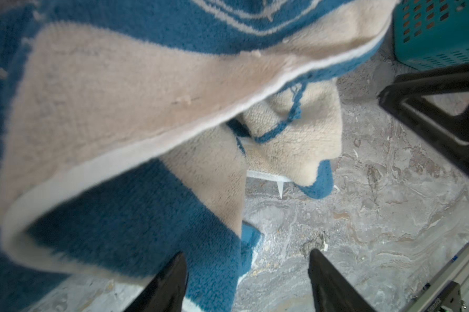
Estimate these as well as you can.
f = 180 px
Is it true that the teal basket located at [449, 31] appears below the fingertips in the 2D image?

no

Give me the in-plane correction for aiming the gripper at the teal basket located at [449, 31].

right 25.4 cm; up 12.2 cm

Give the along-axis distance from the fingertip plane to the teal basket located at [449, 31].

19.8 cm

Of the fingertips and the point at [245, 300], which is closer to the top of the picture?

the fingertips

